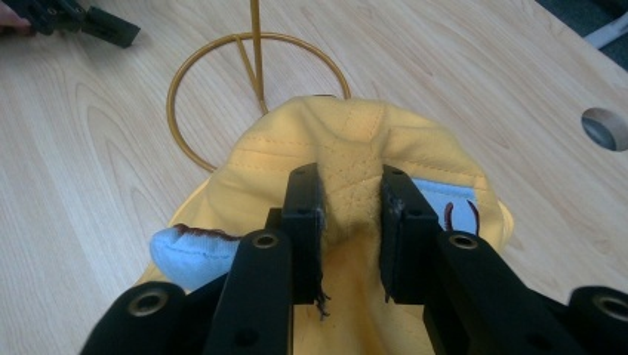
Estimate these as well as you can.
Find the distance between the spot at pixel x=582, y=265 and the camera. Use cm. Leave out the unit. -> 25.0
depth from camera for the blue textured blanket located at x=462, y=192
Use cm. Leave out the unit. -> not in view
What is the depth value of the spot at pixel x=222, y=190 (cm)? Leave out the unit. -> 12.2
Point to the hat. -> x=356, y=159
